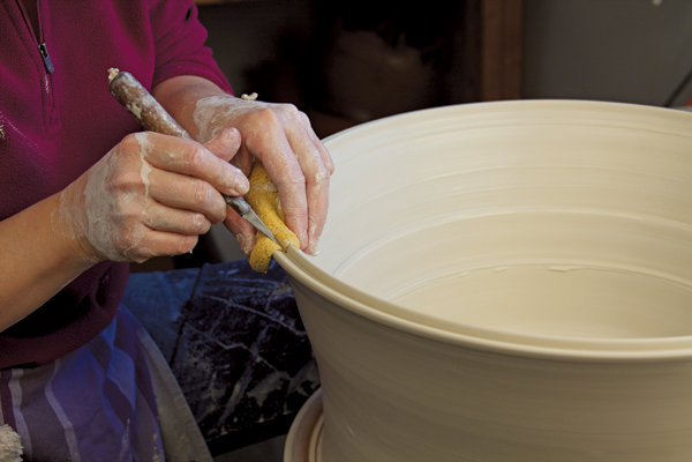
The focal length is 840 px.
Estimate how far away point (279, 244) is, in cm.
60.3
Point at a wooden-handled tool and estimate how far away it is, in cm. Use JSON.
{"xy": [166, 127], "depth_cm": 61.5}
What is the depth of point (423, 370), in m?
0.515
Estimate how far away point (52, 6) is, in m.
0.726
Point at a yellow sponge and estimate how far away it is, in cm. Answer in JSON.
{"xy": [270, 218], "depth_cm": 62.7}
